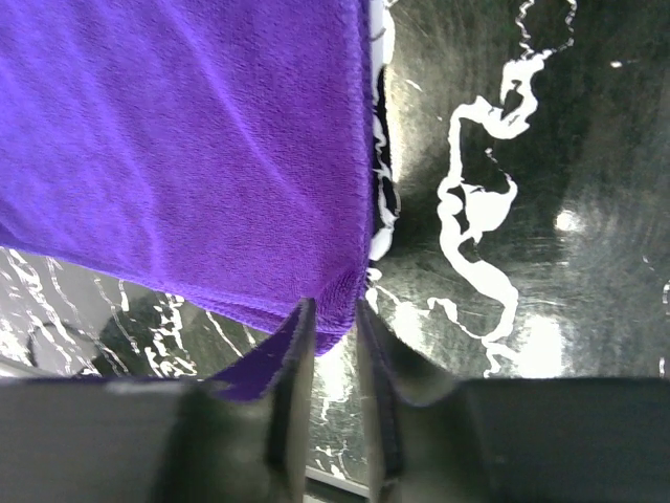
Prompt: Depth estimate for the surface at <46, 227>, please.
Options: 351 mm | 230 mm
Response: 230 mm

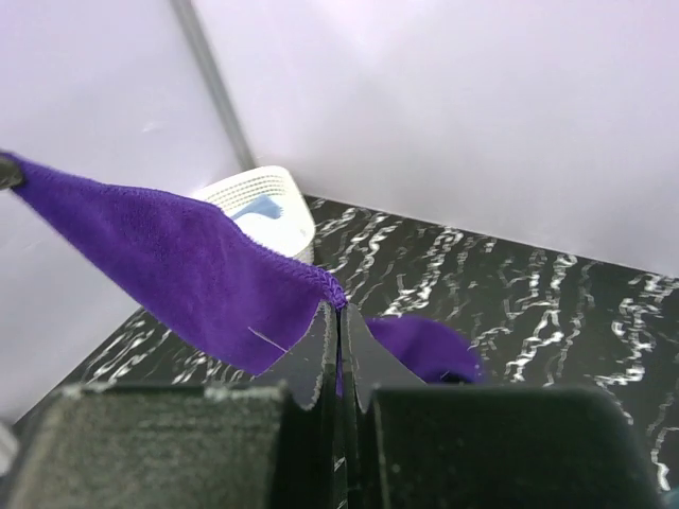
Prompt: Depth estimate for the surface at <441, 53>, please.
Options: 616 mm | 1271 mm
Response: 616 mm

